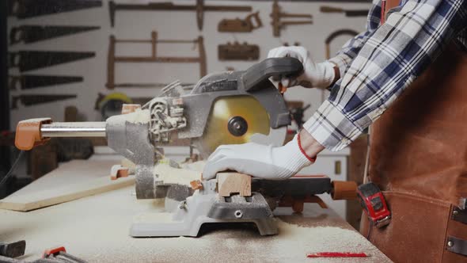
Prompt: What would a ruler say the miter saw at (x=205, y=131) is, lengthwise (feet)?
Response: 2.5 feet

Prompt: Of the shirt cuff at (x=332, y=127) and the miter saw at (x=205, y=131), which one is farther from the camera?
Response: the miter saw

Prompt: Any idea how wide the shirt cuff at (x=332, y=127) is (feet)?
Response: 0.3 feet

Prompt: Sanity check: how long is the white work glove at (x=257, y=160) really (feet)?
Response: 0.7 feet

